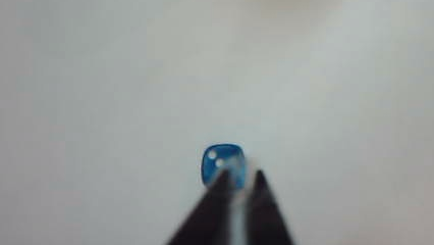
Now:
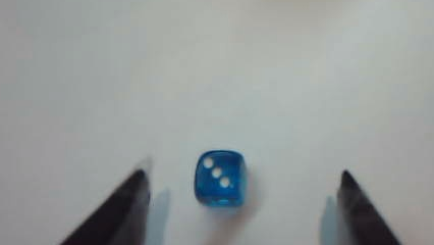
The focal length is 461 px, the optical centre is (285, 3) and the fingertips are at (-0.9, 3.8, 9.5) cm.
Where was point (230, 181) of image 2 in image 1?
[230, 169]
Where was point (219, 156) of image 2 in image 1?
[220, 149]
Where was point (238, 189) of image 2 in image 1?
[238, 175]
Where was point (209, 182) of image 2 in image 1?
[213, 170]
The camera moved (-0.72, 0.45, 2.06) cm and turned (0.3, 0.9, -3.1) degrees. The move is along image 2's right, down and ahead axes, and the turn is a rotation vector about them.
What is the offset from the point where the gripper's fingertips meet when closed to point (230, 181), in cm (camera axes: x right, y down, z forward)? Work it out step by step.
In image 1: (230, 169)
Lens distortion: small
With the camera's turn undone = (230, 169) rotated by (-0.3, -0.9, 3.1) degrees = (214, 169)
Shift in x = 214 - 230 = -16 px
Pixels from centre = 214 - 285 = -71 px
Depth = (focal length * move right - pixels from centre * move ahead) / shift = (461 * (-0.72) - (-71) * 2.06) / (-16) = (-331.92 - (-146.26)) / (-16) = -185.66 / (-16) = 11.6 cm
Right of the camera = (x - centre x) * depth / focal length = (230 - 285) * 11.6 / 461 = -1.4 cm
Down from the camera = (y - centre y) * depth / focal length = (181 - 3) * 11.6 / 461 = 4.5 cm
From the fingertips = (right, down, depth) - fingertips = (-1.4, 4.5, 11.6) - (-0.9, 3.8, 9.5) = (-0.5, 0.7, 2.1) cm
Between the fingers? no
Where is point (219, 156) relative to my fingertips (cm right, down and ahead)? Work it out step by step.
In image 1: (220, 149)
Lens distortion: small
With the camera's turn undone = (220, 149) rotated by (-0.3, -0.9, 3.1) degrees = (205, 148)
Shift in x = 205 - 219 = -14 px
Pixels from centre = 205 - 285 = -80 px
Depth = (focal length * move right - pixels from centre * move ahead) / shift = (461 * (-0.72) - (-80) * 2.06) / (-14) = (-331.92 - (-164.8)) / (-14) = -167.12 / (-14) = 11.9 cm
Right of the camera = (x - centre x) * depth / focal length = (219 - 285) * 11.9 / 461 = -1.7 cm
Down from the camera = (y - centre y) * depth / focal length = (156 - 3) * 11.9 / 461 = 3.9 cm
From the fingertips = (right, down, depth) - fingertips = (-1.7, 3.9, 11.9) - (-0.9, 3.8, 9.5) = (-0.8, 0.1, 2.4) cm
Between the fingers? no
